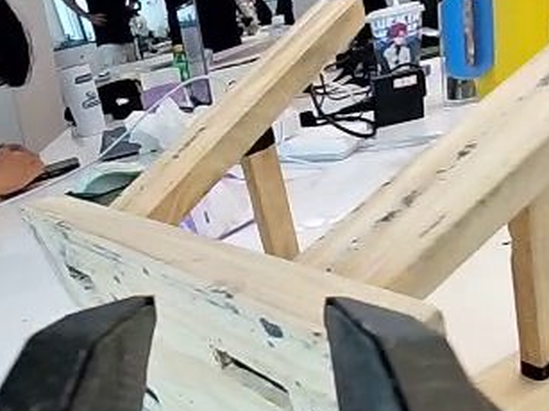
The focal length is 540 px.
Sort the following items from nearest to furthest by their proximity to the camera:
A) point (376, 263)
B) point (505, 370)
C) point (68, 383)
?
point (68, 383) → point (376, 263) → point (505, 370)

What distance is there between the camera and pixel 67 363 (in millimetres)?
67

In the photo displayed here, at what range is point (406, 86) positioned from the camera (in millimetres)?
866

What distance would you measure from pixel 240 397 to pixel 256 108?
148 mm

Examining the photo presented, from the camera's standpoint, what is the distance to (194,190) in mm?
252

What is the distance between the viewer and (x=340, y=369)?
0.087 m

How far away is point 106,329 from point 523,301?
0.677 ft

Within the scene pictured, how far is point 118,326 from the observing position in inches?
3.08

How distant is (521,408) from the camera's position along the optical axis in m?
0.235

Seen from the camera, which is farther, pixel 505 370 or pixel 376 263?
pixel 505 370

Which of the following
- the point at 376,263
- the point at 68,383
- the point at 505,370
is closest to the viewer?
the point at 68,383

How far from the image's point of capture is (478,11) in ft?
2.083

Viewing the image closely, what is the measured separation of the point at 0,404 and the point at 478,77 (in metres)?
0.689

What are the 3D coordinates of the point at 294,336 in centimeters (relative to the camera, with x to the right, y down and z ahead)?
(0.4, 2.9, 11.5)

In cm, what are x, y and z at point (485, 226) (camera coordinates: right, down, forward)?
(5.9, 0.6, 15.9)

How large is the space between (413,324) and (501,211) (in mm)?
94

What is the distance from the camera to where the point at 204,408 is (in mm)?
200

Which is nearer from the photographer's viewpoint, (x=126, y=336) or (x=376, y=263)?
(x=126, y=336)

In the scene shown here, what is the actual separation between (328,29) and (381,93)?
60.8cm

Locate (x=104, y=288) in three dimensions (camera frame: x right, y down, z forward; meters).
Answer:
(-0.068, 0.033, 0.211)

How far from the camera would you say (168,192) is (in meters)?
0.247
